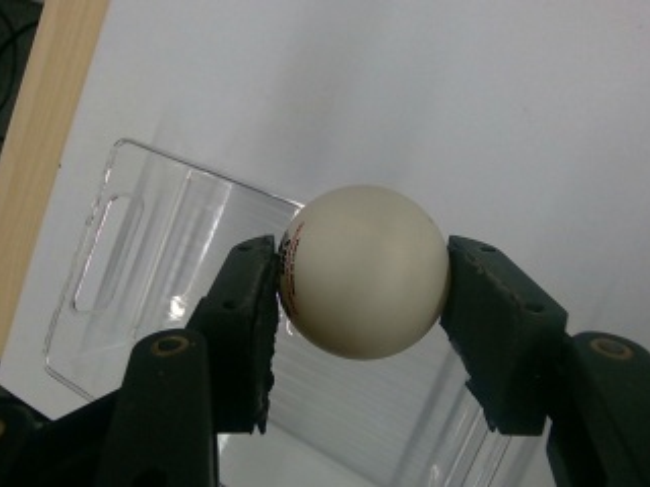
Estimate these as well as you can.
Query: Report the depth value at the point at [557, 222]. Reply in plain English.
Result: The distance between the lens and the point at [557, 222] is 26.3 centimetres.
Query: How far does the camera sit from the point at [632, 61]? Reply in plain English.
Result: The point at [632, 61] has a depth from the camera of 25.1 centimetres.
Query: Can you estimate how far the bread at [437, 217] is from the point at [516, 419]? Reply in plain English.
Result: I don't see any bread in this image.
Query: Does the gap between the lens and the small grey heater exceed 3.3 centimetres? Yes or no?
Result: I don't see any small grey heater in this image.
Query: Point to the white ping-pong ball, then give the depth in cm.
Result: [364, 274], 7.8 centimetres
